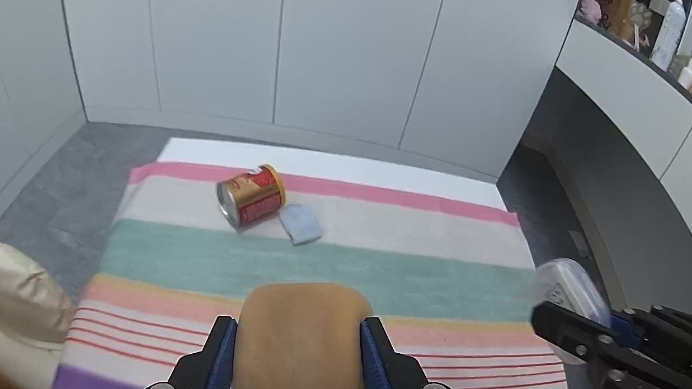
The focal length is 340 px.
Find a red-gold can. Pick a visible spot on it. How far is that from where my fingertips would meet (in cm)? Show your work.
Where the fingertips would meet: at (294, 328), depth ≈ 13.1 cm
Red-gold can: at (249, 196), depth ≈ 35.8 cm
Forward = object depth − fingertip depth = 35.8 − 13.1 = 22.7 cm
Right of the fingertips ≈ -4.8 cm
Down from the fingertips ≈ -8.0 cm
Total distance = √(forward² + right² + down²) = √(22.7² + (-4.8)² + (-8.0)²) = 24.5 cm
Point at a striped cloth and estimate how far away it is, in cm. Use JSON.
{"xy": [442, 269], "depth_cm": 38.1}
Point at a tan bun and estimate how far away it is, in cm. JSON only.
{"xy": [299, 368], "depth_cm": 10.6}
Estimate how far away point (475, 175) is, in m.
1.19
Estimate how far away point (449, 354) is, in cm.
31.1
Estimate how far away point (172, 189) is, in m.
0.42
